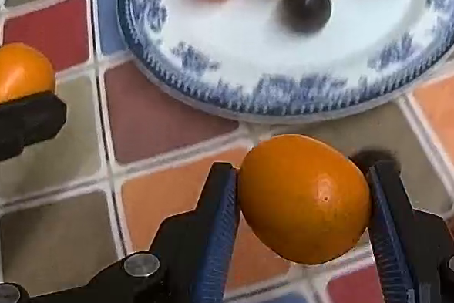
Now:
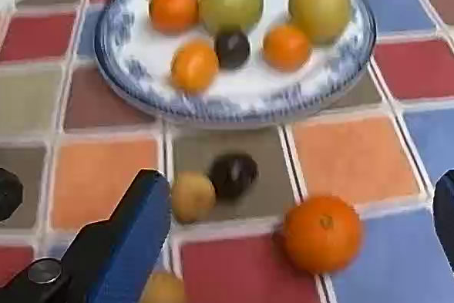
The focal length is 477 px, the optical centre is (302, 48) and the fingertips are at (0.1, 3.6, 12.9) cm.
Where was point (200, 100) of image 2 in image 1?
[292, 83]
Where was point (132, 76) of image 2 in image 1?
[188, 70]
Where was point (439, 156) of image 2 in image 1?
out of view
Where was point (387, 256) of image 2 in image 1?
out of view
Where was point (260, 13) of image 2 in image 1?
out of view
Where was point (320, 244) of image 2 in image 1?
out of view
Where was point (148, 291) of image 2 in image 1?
out of view
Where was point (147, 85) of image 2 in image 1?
[215, 79]
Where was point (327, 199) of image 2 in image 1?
out of view
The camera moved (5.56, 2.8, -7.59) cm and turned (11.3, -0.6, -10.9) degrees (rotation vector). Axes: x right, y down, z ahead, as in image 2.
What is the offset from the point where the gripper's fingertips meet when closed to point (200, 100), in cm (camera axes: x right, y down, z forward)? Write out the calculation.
In image 1: (292, 83)
Lens distortion: small
Without the rotation = (292, 83) rotated by (-11.3, 0.6, 10.9) degrees = (281, 177)
Parallax in x = 281 - 200 = 81 px
Pixels from centre = 281 - 302 = -21 px
Depth = (focal length * move right - pixels from centre * move ahead) / parallax = (477 * 5.56 - (-21) * (-7.59)) / 81 = (2652.12 - 159.39) / 81 = 2492.73 / 81 = 30.8 cm
Right of the camera = (x - centre x) * depth / focal length = (200 - 302) * 30.8 / 477 = -6.6 cm
Down from the camera = (y - centre y) * depth / focal length = (100 - 48) * 30.8 / 477 = 3.4 cm
Offset = (right, down, depth) - fingertips = (-6.6, 3.4, 30.8) - (0.1, 3.6, 12.9) = (-6.7, -0.2, 17.9) cm
Between the fingers? no
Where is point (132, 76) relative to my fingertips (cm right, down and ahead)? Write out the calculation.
In image 1: (188, 70)
Lens distortion: small
Without the rotation = (188, 70) rotated by (-11.3, 0.6, 10.9) degrees = (179, 143)
Parallax in y = 143 - 76 = 67 px
Pixels from centre = 143 - 48 = 95 px
Depth = (focal length * move down - pixels from centre * move ahead) / parallax = (477 * 2.8 - 95 * (-7.59)) / 67 = (1335.6 - (-721.05)) / 67 = 2056.65 / 67 = 30.7 cm
Right of the camera ~ -11.5 cm
Down from the camera ~ 1.9 cm
Offset = (right, down, depth) - fingertips = (-11.5, 1.9, 30.7) - (0.1, 3.6, 12.9) = (-11.6, -1.7, 17.8) cm
Between the fingers? no
